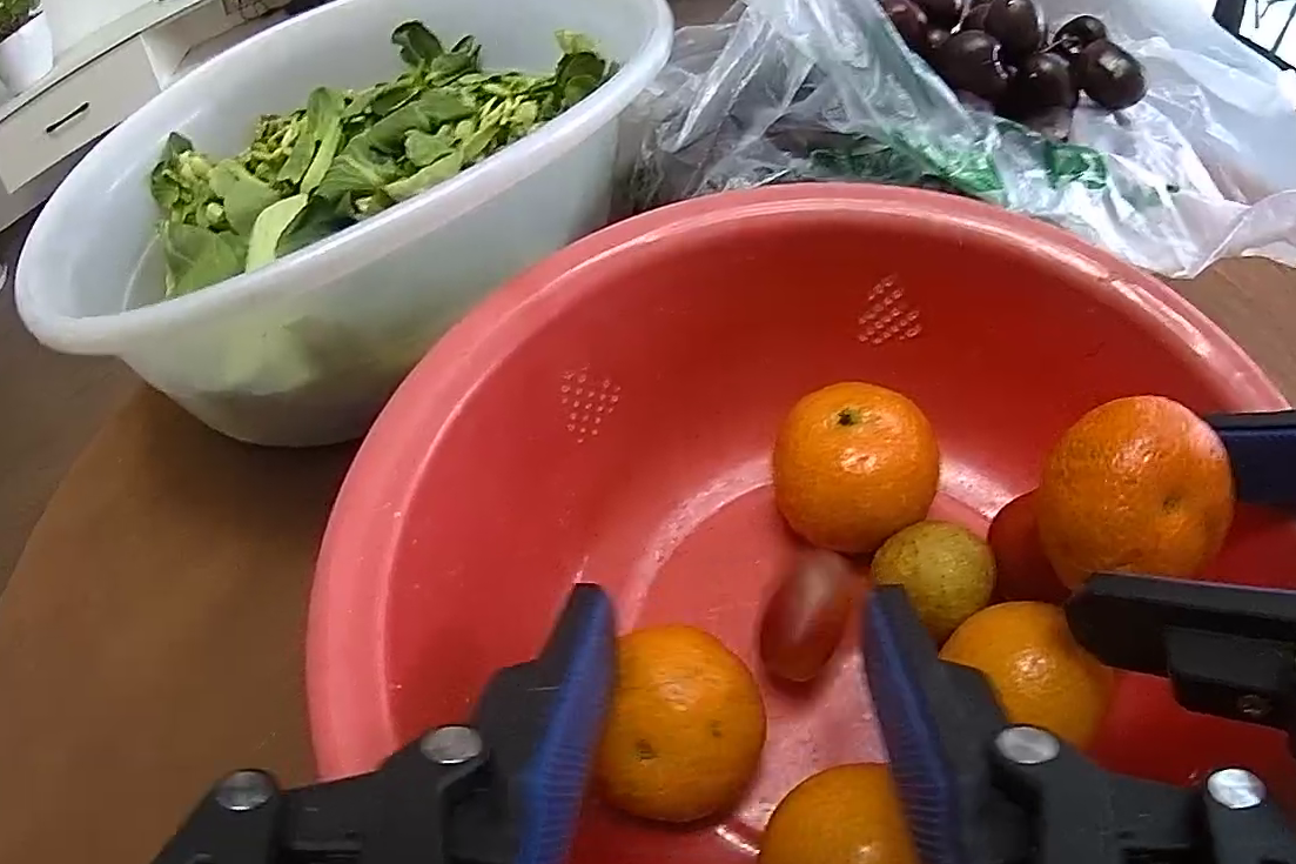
Which is smaller in real life, the large orange located at 853,456 or the red tomato located at 807,615?
The red tomato.
If the robot picked up the red bowl located at 592,424, which horizontal direction would it need to carry it to reach the red tomato located at 807,615?
Right.
On screen, must the red bowl located at 592,424 move down or up to reach the red tomato located at 807,615?
Down.
